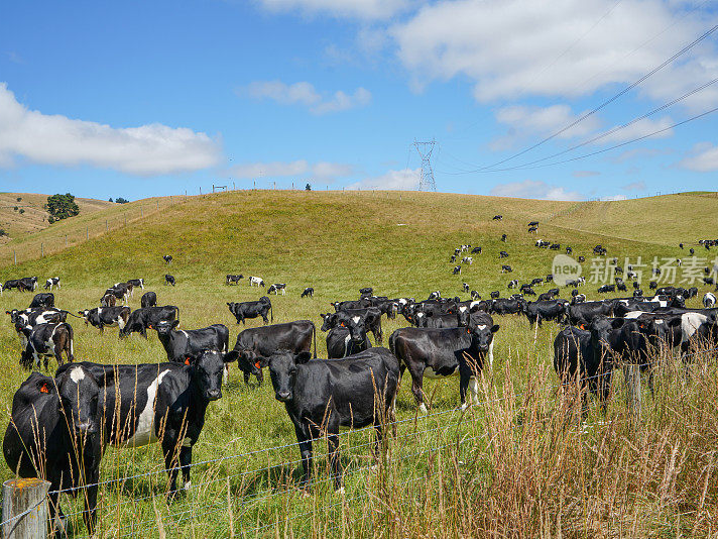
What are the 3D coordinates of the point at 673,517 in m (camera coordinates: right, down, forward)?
(2.33, 1.83, 3.70)

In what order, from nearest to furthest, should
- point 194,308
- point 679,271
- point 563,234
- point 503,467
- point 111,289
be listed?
1. point 503,467
2. point 194,308
3. point 111,289
4. point 679,271
5. point 563,234

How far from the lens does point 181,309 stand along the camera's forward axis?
26989 millimetres

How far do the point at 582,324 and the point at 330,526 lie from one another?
7.62 metres

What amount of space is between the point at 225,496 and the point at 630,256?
4654 cm

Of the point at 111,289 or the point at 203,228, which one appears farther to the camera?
the point at 203,228

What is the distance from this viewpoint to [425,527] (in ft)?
9.75

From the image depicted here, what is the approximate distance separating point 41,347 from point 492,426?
12988mm

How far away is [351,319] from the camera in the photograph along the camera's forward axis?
13.1 metres

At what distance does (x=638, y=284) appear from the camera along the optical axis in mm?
36570

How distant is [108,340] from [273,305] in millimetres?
14254

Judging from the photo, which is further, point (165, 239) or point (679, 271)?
point (165, 239)

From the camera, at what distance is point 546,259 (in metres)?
44.0

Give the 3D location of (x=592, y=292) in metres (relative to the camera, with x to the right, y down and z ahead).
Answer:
(16.62, 1.61, 35.73)

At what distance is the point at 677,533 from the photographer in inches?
120

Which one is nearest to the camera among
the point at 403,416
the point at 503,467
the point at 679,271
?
the point at 503,467

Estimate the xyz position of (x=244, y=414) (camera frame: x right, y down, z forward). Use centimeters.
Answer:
(-200, 254, 898)

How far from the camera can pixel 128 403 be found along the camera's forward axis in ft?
22.1

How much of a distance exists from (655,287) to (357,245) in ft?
90.1

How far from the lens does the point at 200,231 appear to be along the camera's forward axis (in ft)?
190

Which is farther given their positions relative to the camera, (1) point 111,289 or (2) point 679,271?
(2) point 679,271

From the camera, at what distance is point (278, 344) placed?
1373 cm

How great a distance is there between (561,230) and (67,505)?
55.7m
